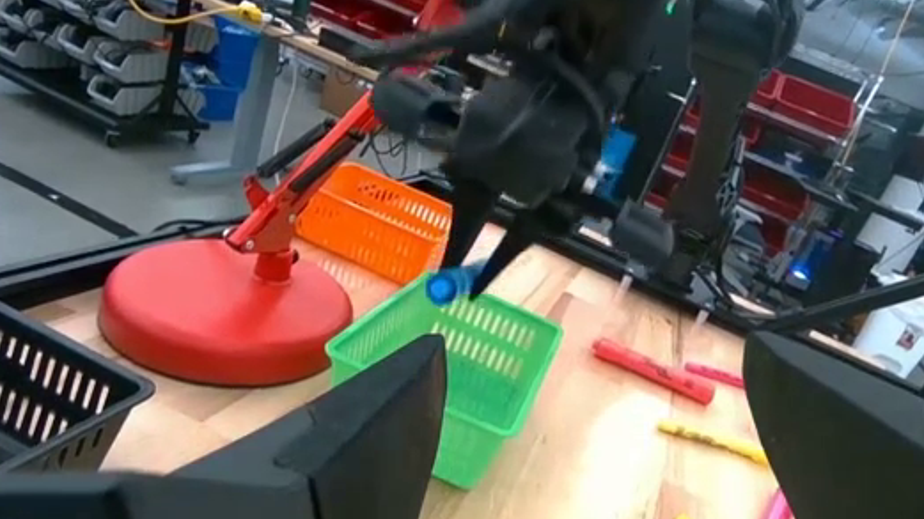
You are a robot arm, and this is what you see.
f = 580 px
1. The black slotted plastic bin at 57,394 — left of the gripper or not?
yep
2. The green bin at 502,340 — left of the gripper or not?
yep
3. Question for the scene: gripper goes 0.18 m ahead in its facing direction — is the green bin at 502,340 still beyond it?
yep
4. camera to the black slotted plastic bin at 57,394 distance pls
about 0.249 m
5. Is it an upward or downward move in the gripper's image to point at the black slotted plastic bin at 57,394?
down
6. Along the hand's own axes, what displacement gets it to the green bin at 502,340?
0.047 m left, 0.150 m down and 0.297 m forward
